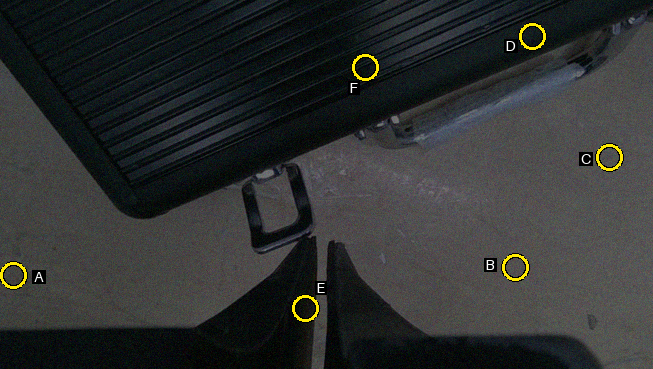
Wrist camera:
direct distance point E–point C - 18.6 centimetres
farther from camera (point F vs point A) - point A
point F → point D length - 5.0 centimetres
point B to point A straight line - 28.9 centimetres
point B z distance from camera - 23.8 centimetres
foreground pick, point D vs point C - point D
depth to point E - 10.9 centimetres
